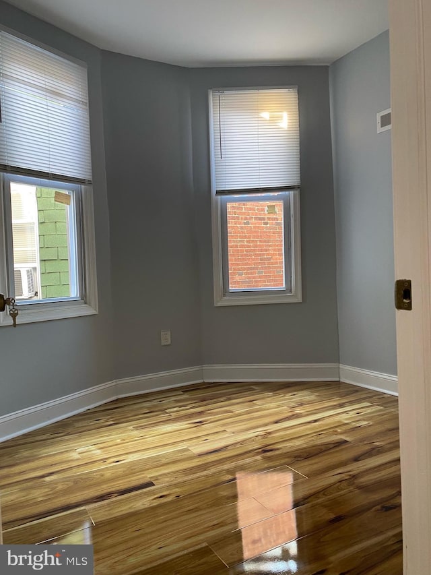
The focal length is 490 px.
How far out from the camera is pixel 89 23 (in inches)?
129

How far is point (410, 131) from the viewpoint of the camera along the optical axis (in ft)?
3.16

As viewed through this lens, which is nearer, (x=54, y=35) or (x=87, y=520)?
(x=87, y=520)

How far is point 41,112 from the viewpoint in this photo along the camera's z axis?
3.23 m

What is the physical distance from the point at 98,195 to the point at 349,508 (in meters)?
2.73

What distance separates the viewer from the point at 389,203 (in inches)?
140

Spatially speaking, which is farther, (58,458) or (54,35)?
(54,35)

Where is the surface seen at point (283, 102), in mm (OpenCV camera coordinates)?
(571, -1556, 4109)

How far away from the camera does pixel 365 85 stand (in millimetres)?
3750

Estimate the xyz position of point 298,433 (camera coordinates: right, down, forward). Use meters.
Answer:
(0.49, 0.86, 2.89)

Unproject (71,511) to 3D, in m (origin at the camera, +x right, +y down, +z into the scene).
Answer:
(-0.61, 0.94, 2.04)

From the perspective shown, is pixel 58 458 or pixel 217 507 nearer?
pixel 217 507

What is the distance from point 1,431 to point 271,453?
1632 mm

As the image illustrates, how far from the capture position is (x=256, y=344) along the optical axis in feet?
13.8

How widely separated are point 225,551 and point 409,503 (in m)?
0.91

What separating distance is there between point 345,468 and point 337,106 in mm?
2944

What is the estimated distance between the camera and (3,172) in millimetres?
2988

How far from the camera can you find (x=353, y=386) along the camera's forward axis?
12.9ft

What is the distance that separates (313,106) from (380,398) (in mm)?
2435

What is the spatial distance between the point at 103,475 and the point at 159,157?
253cm

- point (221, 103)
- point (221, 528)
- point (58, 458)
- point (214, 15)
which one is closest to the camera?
point (221, 528)

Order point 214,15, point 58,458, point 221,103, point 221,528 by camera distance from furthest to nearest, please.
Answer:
point 221,103 → point 214,15 → point 58,458 → point 221,528

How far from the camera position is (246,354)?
4195mm
